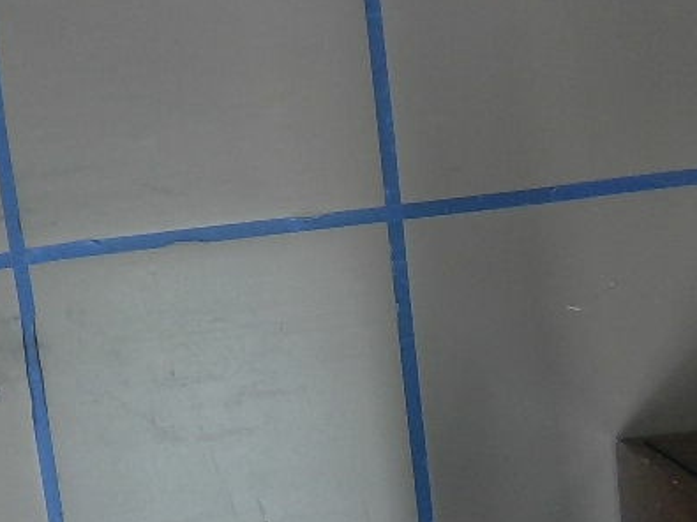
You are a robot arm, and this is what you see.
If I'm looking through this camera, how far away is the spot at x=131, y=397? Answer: Its depth is about 52.2 centimeters.
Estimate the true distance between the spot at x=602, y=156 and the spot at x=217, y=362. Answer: It's about 27.5 centimeters.
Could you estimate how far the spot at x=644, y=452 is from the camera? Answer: About 49.0 centimeters.
